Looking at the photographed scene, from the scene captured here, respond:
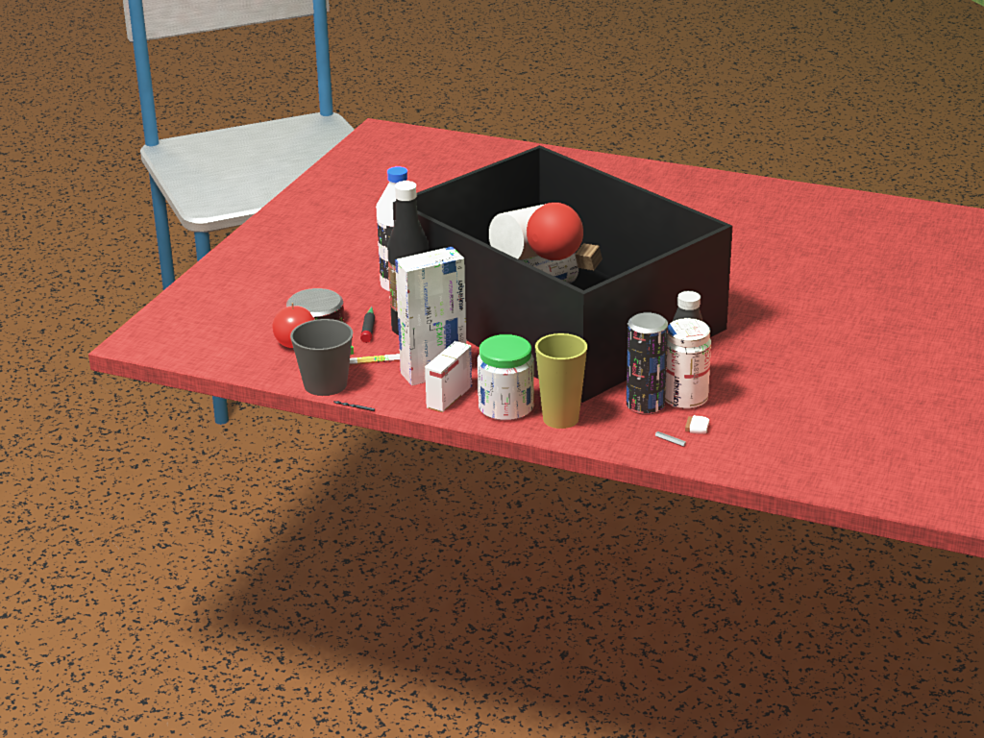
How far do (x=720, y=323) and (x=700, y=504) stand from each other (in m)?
0.807

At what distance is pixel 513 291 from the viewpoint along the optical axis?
2.507m

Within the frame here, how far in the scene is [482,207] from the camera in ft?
9.109

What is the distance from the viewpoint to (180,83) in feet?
17.266

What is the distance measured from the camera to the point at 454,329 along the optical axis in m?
2.512

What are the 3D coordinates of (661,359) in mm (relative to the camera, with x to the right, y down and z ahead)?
(228, -12, 2411)

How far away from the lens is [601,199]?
2748mm

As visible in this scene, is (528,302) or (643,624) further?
(643,624)

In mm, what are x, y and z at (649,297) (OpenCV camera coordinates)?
(218, -99, 2495)

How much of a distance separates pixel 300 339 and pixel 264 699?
2.329 feet

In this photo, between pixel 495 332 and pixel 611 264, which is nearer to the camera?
pixel 495 332

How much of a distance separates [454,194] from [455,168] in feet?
1.476

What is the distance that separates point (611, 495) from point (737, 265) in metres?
0.719

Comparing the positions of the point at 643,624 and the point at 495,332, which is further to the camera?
the point at 643,624

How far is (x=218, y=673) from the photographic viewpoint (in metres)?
2.974

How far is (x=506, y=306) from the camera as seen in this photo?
253.1 cm

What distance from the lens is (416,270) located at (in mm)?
2440
